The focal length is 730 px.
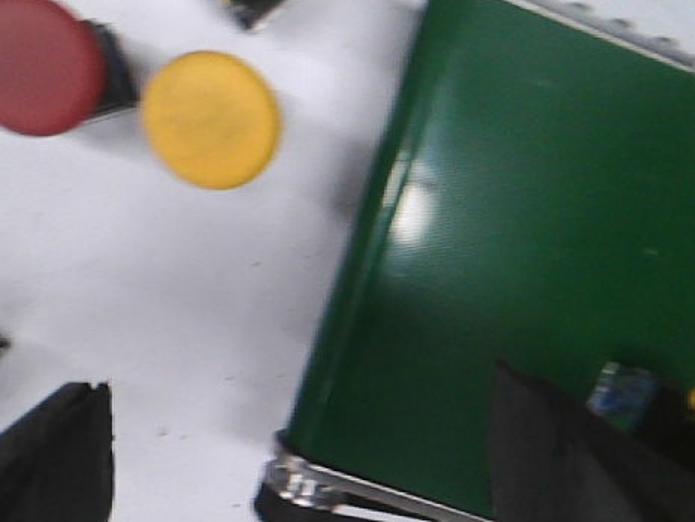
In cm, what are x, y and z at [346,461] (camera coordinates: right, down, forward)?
(-0.1, 6.2, 22.7)

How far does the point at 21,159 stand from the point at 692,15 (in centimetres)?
26.1

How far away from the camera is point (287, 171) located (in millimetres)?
280

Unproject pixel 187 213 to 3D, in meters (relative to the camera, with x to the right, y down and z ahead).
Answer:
(-0.061, -0.018, 0.277)

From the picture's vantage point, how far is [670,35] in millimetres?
294

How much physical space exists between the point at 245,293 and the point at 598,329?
128 millimetres

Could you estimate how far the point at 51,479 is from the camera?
8.9 cm

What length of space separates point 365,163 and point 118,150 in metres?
0.093

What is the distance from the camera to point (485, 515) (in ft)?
0.777

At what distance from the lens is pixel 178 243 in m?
0.278

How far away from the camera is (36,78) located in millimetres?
191

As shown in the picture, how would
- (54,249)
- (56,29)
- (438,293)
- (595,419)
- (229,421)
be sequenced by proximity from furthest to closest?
1. (229,421)
2. (54,249)
3. (438,293)
4. (56,29)
5. (595,419)

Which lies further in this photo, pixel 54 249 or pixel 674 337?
pixel 54 249

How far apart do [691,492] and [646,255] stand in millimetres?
160

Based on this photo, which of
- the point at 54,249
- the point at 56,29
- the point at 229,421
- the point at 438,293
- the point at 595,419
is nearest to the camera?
the point at 595,419

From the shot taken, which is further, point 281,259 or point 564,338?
point 281,259

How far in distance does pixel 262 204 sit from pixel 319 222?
0.076ft

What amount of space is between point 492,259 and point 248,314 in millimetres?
106

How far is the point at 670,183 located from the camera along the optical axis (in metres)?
0.228

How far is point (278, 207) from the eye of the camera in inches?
11.08

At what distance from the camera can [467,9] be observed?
210mm

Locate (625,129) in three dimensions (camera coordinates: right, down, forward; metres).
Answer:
(0.082, -0.039, 0.223)

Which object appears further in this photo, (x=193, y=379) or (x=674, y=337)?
(x=193, y=379)
